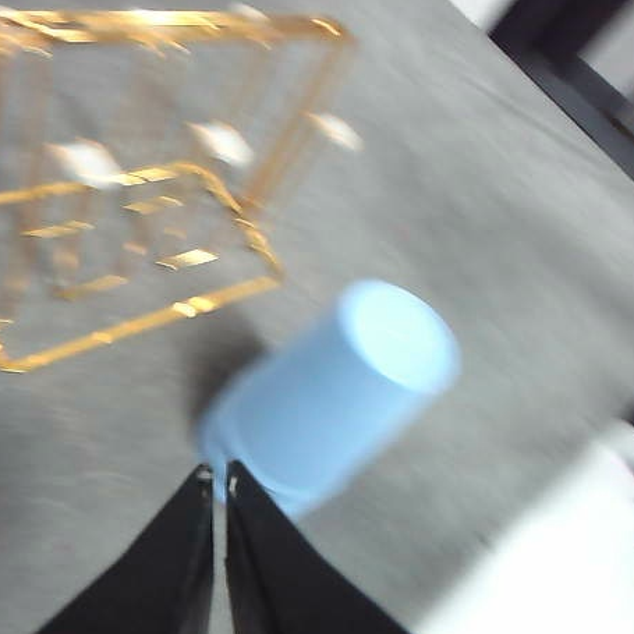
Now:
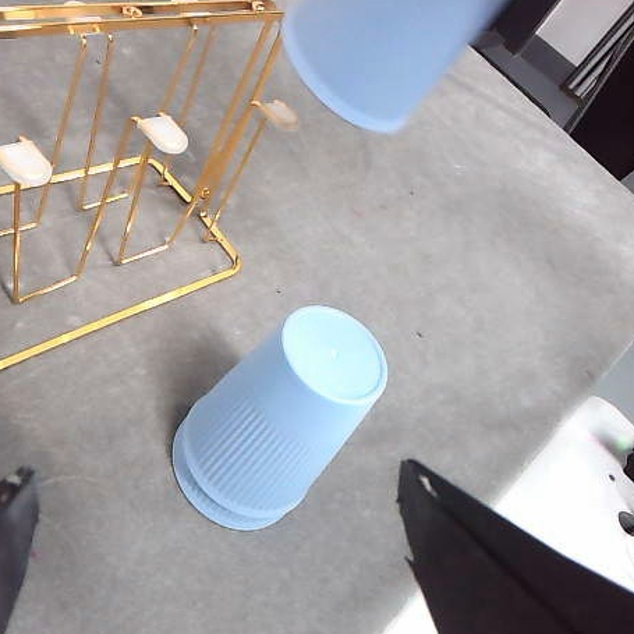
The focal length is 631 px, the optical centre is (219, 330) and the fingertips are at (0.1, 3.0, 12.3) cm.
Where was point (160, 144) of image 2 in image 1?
[220, 153]
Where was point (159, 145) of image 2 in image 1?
[219, 154]
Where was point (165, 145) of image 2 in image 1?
[223, 152]
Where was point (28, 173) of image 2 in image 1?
[93, 172]
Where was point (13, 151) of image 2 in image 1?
[77, 150]
